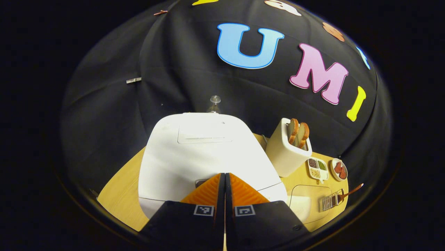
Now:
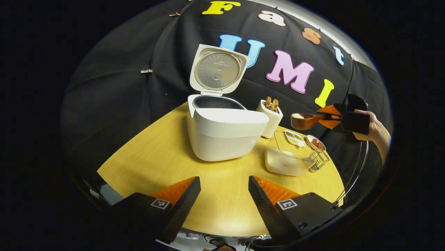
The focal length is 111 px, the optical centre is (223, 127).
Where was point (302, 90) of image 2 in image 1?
[335, 101]
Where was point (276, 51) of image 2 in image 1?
[301, 45]
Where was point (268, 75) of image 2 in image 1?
[292, 79]
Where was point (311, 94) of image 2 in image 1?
[344, 106]
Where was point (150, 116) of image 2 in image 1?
[147, 130]
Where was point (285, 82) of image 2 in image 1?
[315, 89]
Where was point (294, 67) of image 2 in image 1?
[326, 68]
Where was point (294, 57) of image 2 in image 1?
[325, 54]
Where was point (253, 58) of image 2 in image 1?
[270, 54]
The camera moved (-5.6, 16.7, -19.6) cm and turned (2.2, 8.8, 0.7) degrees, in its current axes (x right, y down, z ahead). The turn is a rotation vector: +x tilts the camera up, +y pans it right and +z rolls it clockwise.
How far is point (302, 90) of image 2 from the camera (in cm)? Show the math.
In image 1: (335, 101)
Lens distortion: too large to triangulate
Depth ≈ 64.9 cm
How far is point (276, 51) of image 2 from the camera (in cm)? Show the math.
In image 1: (301, 45)
Lens distortion: too large to triangulate
Depth ≈ 54.6 cm
